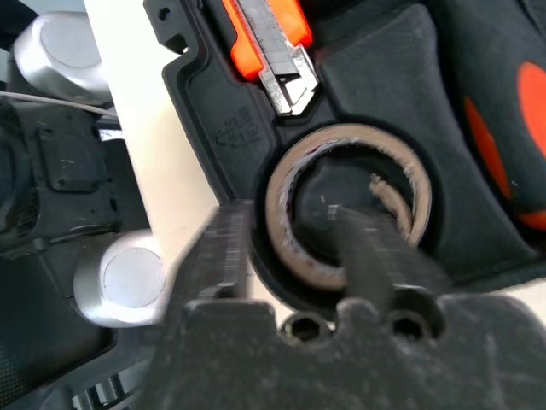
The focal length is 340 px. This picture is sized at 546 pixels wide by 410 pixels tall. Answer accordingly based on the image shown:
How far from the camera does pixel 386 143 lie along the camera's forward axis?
99 mm

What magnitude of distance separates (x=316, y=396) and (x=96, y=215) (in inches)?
11.92

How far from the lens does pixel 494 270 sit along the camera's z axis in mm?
90

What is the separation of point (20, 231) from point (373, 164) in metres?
0.27

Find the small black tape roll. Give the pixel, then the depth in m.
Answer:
(285, 190), 0.108 m

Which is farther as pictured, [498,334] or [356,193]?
[356,193]

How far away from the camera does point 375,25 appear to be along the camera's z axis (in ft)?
0.34

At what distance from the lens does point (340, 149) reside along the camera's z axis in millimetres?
108

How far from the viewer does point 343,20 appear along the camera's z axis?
109mm

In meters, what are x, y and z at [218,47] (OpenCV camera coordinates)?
(-0.018, -0.052, 0.115)

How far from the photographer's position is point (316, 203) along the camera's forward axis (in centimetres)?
11.1

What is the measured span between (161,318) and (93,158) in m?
0.29

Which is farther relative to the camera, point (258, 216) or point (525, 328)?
point (258, 216)

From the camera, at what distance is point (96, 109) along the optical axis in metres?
0.34

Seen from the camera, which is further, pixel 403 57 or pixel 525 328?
pixel 403 57

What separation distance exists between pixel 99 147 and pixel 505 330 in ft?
1.09

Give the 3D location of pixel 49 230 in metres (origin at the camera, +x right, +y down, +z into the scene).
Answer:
(-0.179, 0.023, 0.270)

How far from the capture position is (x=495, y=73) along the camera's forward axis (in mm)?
90
